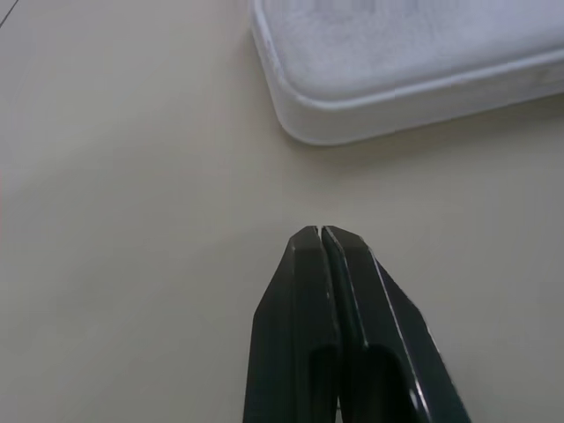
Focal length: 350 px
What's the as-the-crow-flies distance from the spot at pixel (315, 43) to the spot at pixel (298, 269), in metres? Approximately 0.083 metres.
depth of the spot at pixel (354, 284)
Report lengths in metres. Looks like 0.065 metres.
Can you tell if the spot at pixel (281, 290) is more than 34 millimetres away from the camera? yes
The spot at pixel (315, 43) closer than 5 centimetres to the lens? no
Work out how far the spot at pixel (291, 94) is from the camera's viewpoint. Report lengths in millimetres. 114 millimetres or so.
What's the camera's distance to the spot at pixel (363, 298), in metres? Looks like 0.063 metres.
